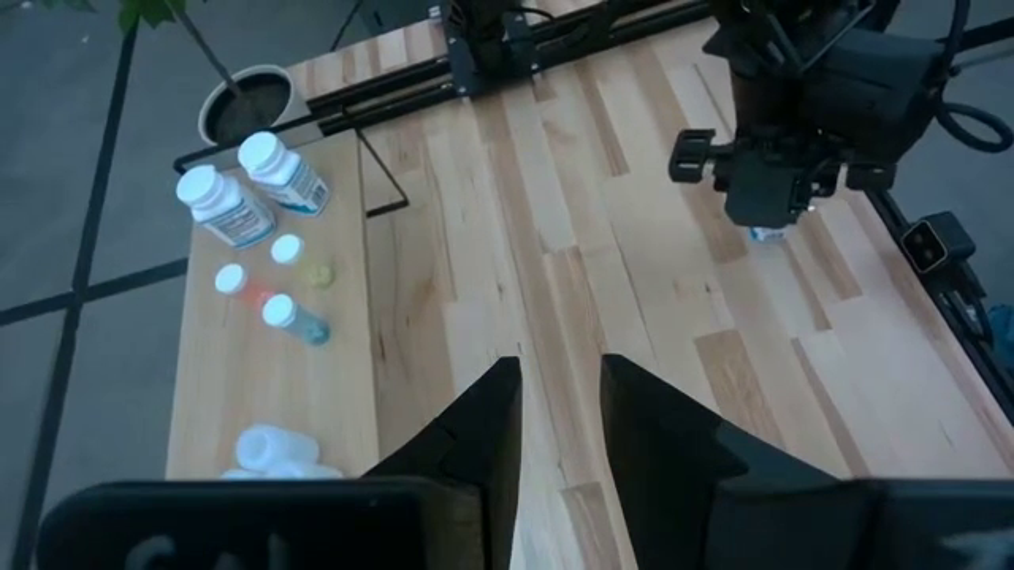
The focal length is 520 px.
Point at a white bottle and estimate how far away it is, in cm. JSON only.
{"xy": [276, 167], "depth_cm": 46.7}
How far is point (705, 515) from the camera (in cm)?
6.1
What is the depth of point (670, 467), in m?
0.070
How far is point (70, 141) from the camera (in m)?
2.247
